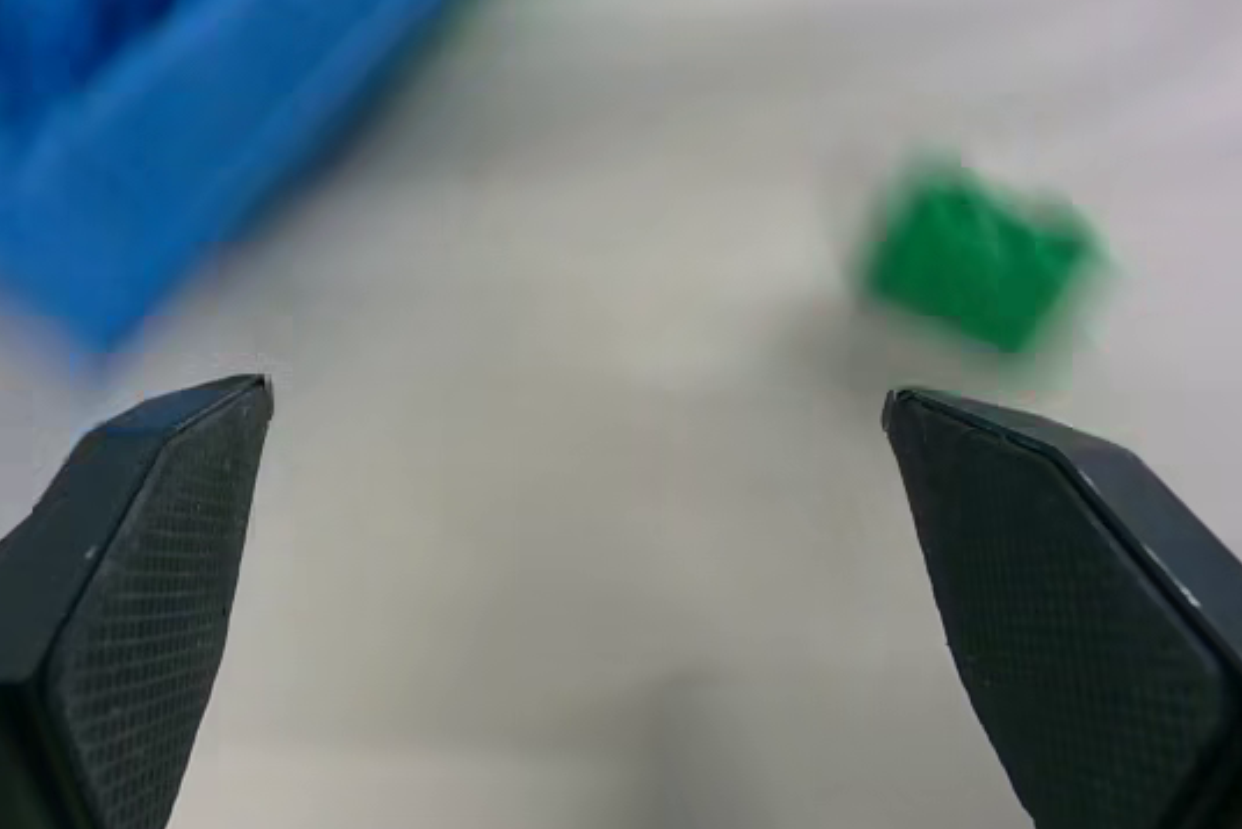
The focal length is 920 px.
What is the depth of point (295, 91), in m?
0.16
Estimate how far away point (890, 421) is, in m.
0.10
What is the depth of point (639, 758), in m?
0.11
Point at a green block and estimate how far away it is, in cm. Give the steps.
Pixel: (971, 258)
Edge pixels: (889, 215), (1066, 292)
Apparent span = sqrt((1066 - 889)^2 + (292 - 215)^2) = 193 px
True span ≈ 2.9 cm
Distance from the camera = focal length * true span / apparent span = 920 * 2.9 / 193 = 13.8 cm
